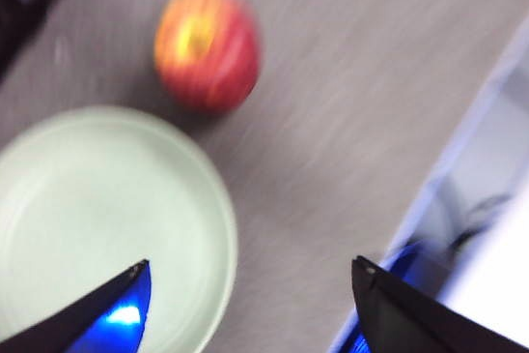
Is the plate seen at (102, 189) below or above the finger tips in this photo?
above
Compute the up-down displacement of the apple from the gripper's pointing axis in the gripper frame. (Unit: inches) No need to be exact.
up 2 inches
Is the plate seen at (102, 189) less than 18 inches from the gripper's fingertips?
yes
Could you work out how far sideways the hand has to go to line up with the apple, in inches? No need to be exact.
left 1 inch
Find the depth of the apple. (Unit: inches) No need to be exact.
10 inches
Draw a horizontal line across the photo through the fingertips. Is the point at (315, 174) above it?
yes
